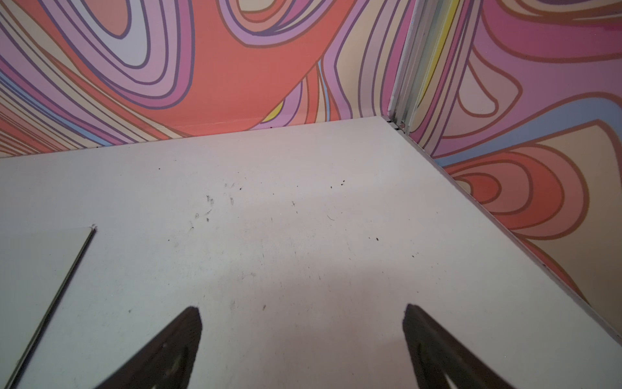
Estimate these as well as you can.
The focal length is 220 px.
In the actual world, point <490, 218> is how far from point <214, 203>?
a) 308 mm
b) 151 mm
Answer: a)
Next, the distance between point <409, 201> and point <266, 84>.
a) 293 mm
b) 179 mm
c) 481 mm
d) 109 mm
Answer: a)
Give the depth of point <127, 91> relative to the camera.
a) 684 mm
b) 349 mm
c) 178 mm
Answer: b)
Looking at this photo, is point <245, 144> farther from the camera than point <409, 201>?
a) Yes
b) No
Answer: a)
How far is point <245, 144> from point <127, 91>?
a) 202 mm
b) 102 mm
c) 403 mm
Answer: a)
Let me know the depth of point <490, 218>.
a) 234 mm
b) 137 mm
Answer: a)
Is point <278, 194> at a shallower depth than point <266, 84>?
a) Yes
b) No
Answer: a)
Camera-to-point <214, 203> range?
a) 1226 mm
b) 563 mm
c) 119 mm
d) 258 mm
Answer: d)
